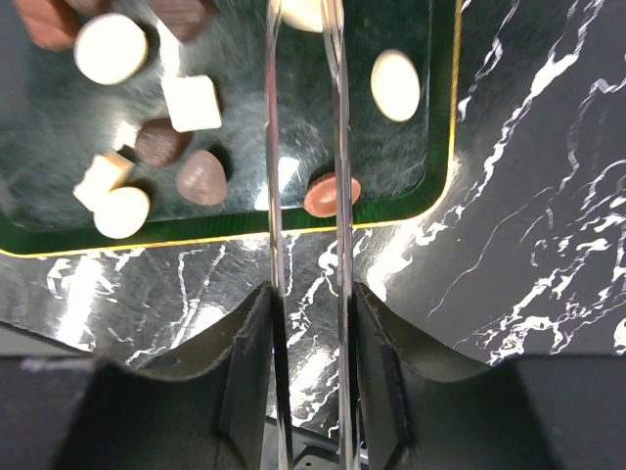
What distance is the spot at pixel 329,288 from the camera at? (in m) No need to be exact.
About 0.30 meters.
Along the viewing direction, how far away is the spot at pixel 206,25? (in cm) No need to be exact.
Somewhere near 21 centimeters.
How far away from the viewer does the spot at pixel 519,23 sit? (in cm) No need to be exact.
That's 22 centimeters.
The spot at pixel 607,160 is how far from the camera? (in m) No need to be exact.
That's 0.26 meters.
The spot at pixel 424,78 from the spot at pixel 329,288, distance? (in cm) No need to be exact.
Close to 16 centimeters.
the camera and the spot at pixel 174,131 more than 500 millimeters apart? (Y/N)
N
